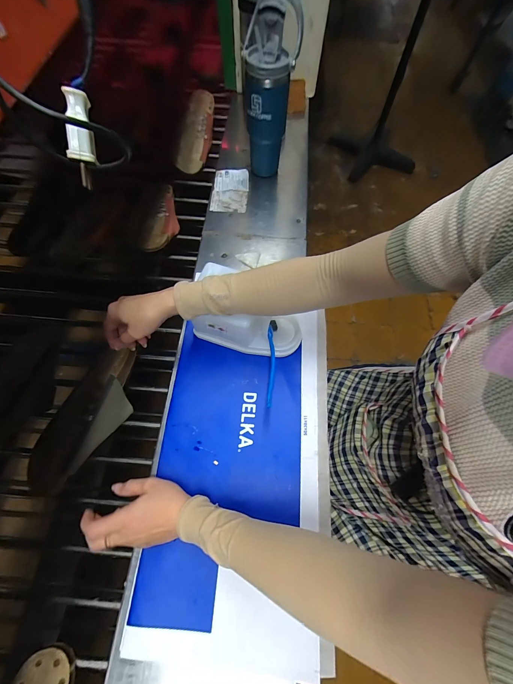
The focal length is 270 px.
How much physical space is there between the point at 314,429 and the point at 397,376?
0.188m

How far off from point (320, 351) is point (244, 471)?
24.2 centimetres

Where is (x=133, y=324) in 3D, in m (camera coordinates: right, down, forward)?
(-0.173, -0.023, 0.379)

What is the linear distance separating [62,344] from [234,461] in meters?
0.434

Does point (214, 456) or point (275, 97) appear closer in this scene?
point (214, 456)

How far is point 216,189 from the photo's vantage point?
0.695 meters

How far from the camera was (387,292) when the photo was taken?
0.330 metres

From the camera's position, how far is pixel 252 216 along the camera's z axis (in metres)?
0.645

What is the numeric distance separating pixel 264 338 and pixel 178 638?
425 millimetres

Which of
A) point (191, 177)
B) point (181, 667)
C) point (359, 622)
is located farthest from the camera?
point (191, 177)

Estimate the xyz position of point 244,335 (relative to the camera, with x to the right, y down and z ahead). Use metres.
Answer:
(-0.020, -0.010, 0.469)

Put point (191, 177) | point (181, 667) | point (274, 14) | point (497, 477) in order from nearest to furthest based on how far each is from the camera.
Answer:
point (497, 477) < point (181, 667) < point (274, 14) < point (191, 177)

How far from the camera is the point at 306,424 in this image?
0.433 metres

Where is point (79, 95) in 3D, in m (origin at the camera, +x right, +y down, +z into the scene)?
(-0.124, -0.173, 0.196)

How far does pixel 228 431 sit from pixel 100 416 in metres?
0.217

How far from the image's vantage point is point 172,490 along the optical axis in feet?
1.213

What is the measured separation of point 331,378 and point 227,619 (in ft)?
1.298

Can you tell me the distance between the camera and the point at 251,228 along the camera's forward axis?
0.628 metres

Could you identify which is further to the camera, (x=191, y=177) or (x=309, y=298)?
(x=191, y=177)

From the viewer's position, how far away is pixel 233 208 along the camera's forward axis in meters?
0.664

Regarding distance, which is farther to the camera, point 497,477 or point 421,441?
point 421,441

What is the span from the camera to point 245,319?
408 millimetres

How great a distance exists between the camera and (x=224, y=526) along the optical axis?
1.028 ft
